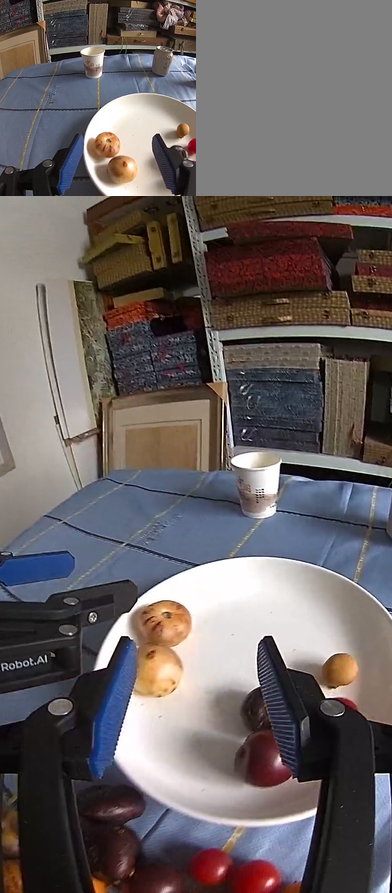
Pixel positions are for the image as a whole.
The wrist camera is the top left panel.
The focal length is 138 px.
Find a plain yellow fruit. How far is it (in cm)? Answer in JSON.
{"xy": [121, 169], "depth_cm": 17.7}
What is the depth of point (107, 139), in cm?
21.6
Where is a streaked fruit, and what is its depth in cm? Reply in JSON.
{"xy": [107, 144], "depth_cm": 20.8}
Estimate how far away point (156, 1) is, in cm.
103.0
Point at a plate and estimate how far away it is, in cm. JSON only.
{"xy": [141, 111], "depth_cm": 30.7}
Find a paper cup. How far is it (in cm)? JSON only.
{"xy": [92, 62], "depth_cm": 37.8}
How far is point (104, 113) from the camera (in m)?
0.27
